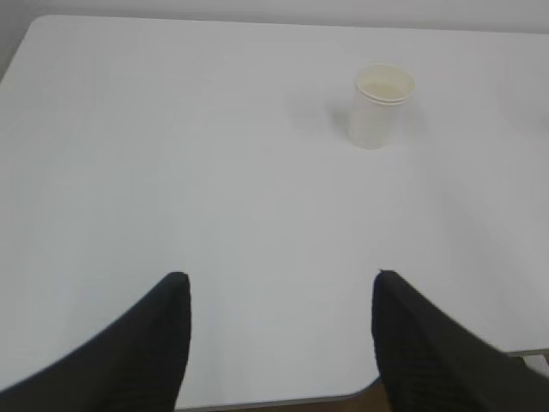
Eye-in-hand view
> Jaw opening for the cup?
About 5.6 cm.
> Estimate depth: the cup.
About 52.4 cm.
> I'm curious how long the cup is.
About 10.2 cm.
